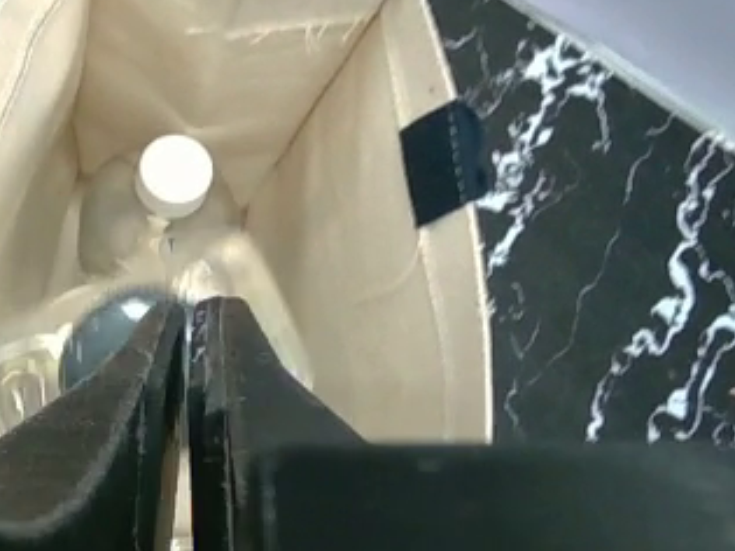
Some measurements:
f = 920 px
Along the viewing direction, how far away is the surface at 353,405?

36.9 cm.

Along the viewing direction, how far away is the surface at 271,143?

44.5 cm.

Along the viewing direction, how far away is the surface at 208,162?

37.8 cm.

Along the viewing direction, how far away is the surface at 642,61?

68.5 cm.

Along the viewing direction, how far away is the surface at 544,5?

67.8 cm.

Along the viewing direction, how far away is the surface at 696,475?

3.7 cm.

